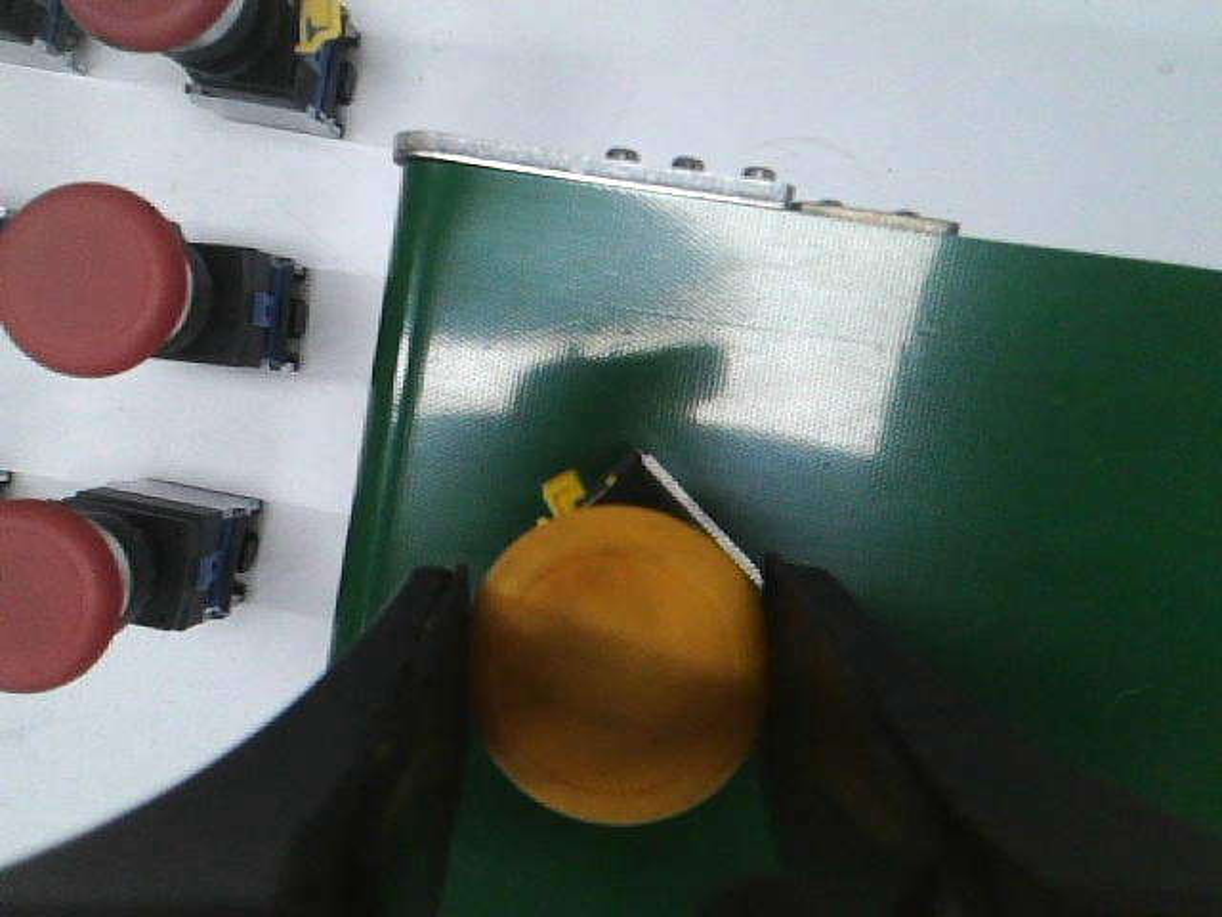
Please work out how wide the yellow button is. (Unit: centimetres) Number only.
3.7
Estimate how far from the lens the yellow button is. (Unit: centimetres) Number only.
11.4
